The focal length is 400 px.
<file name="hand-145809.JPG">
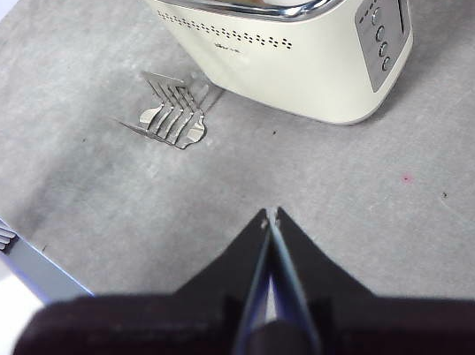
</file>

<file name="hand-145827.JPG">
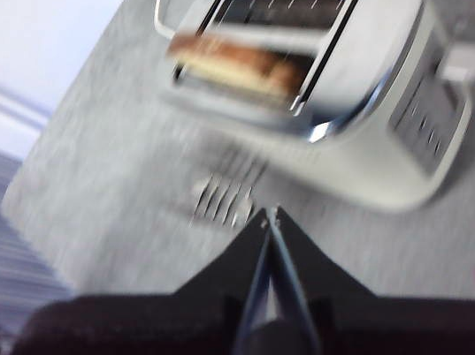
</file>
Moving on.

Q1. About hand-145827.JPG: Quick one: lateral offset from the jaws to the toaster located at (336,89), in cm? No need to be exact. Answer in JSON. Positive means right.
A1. {"right_cm": 4}

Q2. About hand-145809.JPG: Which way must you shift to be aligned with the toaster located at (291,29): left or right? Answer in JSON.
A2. {"result": "right"}

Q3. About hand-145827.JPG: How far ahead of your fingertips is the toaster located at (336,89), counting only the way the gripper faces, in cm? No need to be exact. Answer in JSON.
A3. {"result_cm": 15}

